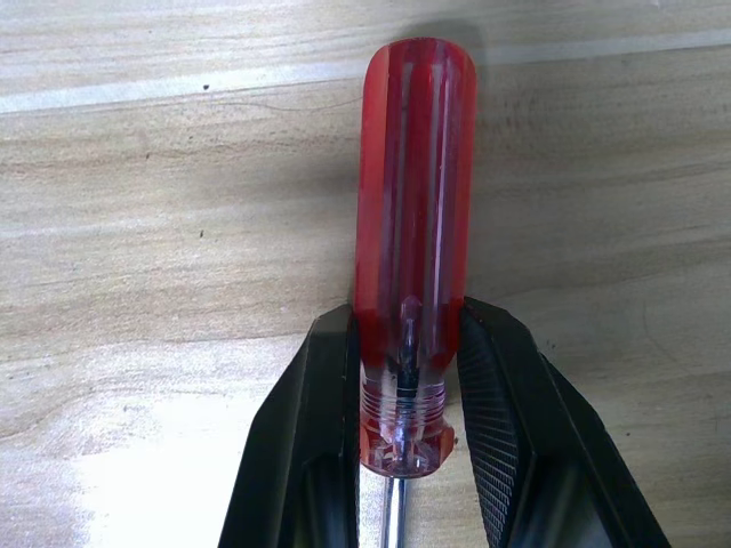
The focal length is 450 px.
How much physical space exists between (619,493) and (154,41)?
124 millimetres

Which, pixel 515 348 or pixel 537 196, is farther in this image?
pixel 537 196

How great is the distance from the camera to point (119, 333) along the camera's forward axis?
0.354 ft

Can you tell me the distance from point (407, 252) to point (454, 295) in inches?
0.53

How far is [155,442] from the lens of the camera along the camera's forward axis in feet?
0.36

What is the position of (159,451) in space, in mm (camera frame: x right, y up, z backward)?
(-49, -43, -109)

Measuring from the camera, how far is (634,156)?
10.8 centimetres

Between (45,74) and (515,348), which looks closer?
(515,348)

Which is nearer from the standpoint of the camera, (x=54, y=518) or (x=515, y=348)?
(x=515, y=348)

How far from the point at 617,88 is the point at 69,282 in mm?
139

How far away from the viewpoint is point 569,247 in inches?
4.26

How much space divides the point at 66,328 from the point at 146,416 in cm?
2.8

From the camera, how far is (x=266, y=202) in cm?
10.6

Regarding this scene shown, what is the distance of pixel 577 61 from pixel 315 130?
64mm

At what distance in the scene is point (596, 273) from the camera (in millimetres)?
109

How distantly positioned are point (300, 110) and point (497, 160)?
47 mm

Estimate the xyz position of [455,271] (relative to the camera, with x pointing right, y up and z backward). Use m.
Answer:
(0.018, 0.001, -0.091)

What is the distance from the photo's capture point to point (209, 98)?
0.10 metres

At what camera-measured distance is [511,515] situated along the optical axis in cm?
6.5

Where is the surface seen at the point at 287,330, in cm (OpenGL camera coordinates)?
(-1.8, -1.3, -10.8)

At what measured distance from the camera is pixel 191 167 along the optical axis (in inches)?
4.14
